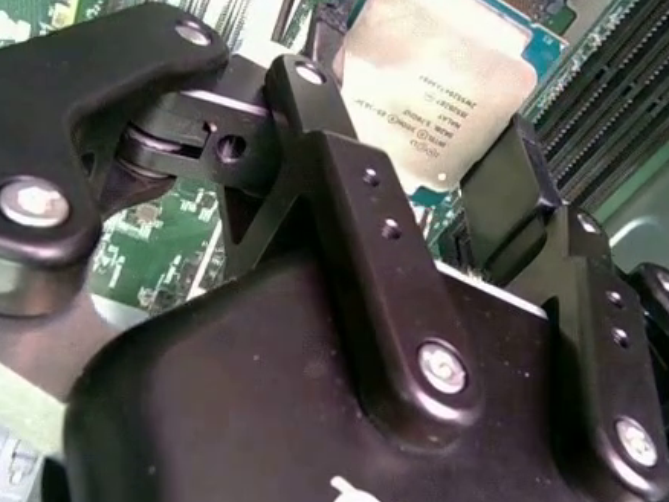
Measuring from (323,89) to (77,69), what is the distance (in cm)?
3.9

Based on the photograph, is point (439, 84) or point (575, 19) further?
point (575, 19)

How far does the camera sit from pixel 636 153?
0.609 feet

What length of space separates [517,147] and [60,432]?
0.345 feet

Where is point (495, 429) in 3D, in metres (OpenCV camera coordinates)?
(0.018, 0.020, 0.067)

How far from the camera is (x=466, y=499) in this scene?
5.9 cm

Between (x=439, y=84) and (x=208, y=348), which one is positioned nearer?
(x=208, y=348)

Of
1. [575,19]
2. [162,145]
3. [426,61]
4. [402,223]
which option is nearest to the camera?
[402,223]

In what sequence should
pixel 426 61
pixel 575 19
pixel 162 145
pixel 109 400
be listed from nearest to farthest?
pixel 109 400
pixel 162 145
pixel 426 61
pixel 575 19

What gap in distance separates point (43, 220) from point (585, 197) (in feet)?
0.577

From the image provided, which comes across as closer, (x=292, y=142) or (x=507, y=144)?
(x=292, y=142)

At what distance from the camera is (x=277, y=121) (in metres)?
0.100

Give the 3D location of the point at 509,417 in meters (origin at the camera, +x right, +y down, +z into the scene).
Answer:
(0.021, 0.020, 0.070)

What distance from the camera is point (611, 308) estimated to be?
0.287 feet

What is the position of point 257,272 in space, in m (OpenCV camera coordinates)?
(-0.009, 0.003, 0.071)

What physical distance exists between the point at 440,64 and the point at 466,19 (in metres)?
0.010

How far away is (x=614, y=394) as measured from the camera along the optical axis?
0.072 m

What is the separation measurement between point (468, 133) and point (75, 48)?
8.5cm

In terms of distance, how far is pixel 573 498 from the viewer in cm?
6.5

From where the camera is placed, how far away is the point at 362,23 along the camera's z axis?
125 millimetres

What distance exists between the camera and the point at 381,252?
0.071m

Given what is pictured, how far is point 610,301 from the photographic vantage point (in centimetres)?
8.9

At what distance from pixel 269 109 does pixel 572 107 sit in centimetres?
11.0
